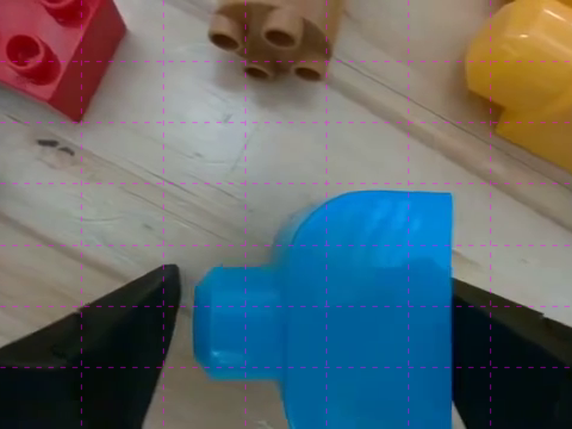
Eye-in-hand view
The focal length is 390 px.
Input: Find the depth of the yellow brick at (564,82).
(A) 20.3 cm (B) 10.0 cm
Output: (B)
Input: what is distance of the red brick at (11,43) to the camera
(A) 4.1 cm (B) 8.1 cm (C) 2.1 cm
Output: (B)
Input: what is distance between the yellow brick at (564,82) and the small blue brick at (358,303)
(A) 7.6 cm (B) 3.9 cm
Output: (A)
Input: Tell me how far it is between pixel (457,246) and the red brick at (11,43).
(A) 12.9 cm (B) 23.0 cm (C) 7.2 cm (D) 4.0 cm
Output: (A)
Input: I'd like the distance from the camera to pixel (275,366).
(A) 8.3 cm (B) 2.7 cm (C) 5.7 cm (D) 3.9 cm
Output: (A)
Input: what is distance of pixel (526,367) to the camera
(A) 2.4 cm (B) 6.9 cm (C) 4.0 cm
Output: (B)
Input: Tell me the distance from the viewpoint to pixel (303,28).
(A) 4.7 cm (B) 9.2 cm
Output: (B)
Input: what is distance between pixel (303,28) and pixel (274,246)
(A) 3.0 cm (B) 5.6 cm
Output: (B)
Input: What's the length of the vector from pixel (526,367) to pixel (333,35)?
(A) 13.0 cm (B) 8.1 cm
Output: (B)
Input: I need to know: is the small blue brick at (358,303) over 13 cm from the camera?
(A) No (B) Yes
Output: (A)
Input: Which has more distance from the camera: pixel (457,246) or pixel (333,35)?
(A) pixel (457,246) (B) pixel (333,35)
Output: (A)
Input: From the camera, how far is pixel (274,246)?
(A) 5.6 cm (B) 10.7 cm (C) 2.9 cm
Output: (B)
